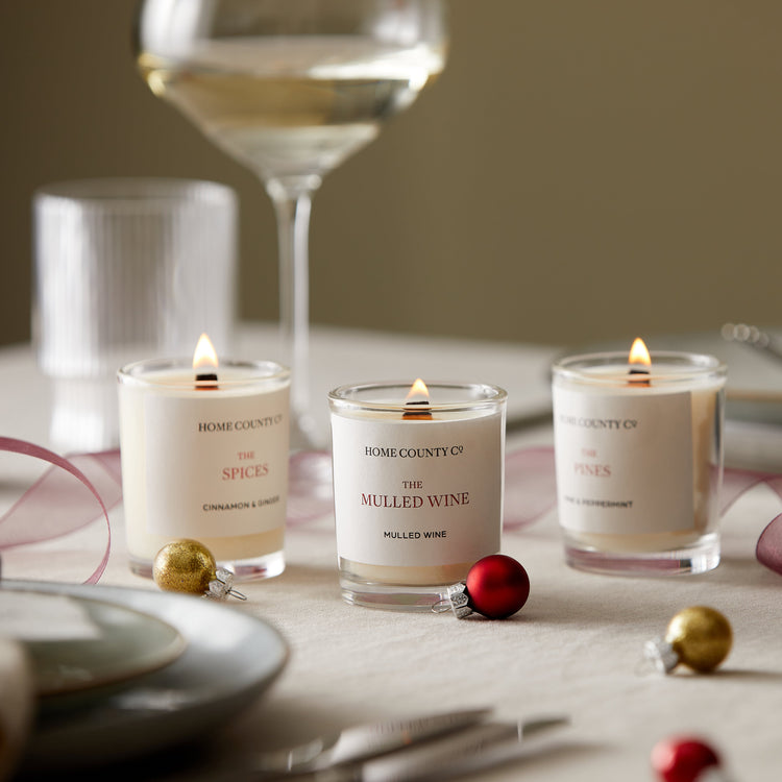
Length of the straight line joining the clear glass candle jar at (414, 489) and the red bauble at (497, 586), in centimetres? Roughly is fine. 4
Depth to the clear glass candle jar at (414, 489), please. In centimetres, please. Roughly is fine. 57
how far away is the ceramic plate at (100, 652) from the gold bauble at (700, 637)
In centimetres, please. Roughly is fine. 15
distance from camera to the ceramic plate at (100, 652), in centimetres? Roughly is fine. 46
Which one is closer up, the lit candle at (205, 458) or the gold bauble at (700, 637)? gold bauble
